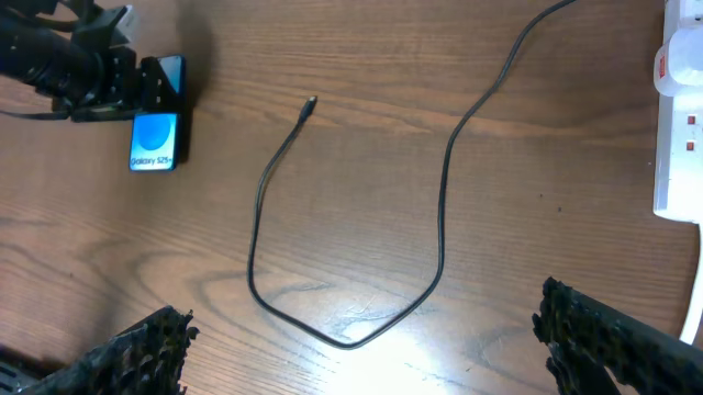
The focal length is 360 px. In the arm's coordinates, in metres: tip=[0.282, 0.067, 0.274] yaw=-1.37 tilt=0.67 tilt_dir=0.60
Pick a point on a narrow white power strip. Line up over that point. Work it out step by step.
Narrow white power strip: at (679, 58)
Where the gripper would land: (430, 280)
Offset right in the image ≈ 0.199 m
Offset up in the image ≈ 0.175 m
Image right, in the arm's axes = (cos(yaw), sin(yaw)) = (cos(-1.37), sin(-1.37)) = (0.199, -0.980)
Image up, in the arm's axes = (-sin(yaw), cos(yaw)) = (0.980, 0.199)
Move = offset right × image right + offset up × image up = 0.199 × (0.199, -0.980) + 0.175 × (0.980, 0.199) = (0.211, -0.160) m
Target = tip + move = (0.282, 0.067) + (0.211, -0.160) = (0.493, -0.093) m
Distance to move = √(0.211² + (-0.160)²) = 0.265 m
Lined up already (within 0.02 m)? 0.265 ≥ 0.02, so no
